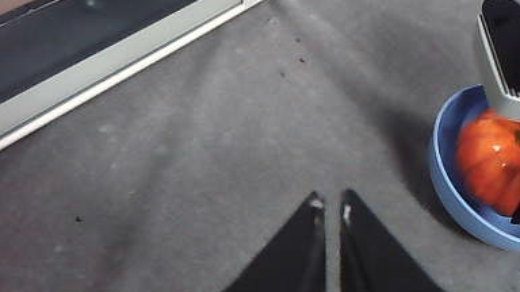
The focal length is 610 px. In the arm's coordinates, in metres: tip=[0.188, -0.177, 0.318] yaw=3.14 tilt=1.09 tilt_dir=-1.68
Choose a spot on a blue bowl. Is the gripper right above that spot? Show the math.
Blue bowl: pixel (466, 199)
Going straight down, the gripper lands: below the image
Offset right in the image ≈ 0.163 m
Offset up in the image ≈ 0.166 m
Image right, in the arm's axes = (cos(yaw), sin(yaw)) = (cos(3.14), sin(3.14)) = (-1.000, 0.002)
Image up, in the arm's axes = (-sin(yaw), cos(yaw)) = (-0.002, -1.000)
Move = offset right × image right + offset up × image up = 0.163 × (-1.000, 0.002) + 0.166 × (-0.002, -1.000) = (-0.163, -0.166) m
New position = tip + move = (0.188, -0.177) + (-0.163, -0.166) = (0.025, -0.343) m
Length of the move = √((-0.163)² + (-0.166)²) = 0.233 m
Lined up (within 0.02 m)? 0.233 ≥ 0.02, so no
